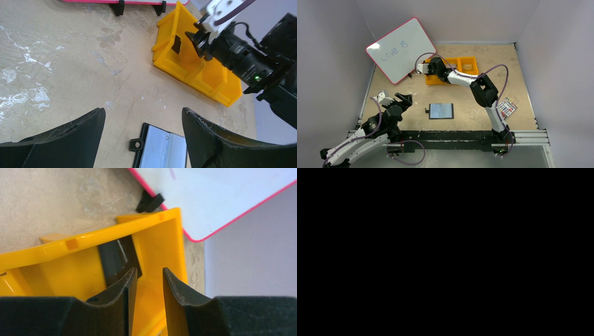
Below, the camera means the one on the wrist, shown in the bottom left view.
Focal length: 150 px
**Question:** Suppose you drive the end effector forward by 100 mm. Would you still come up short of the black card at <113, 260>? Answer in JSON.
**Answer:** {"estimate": false}

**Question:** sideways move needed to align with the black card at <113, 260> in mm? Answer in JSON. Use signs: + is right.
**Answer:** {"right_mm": -49}

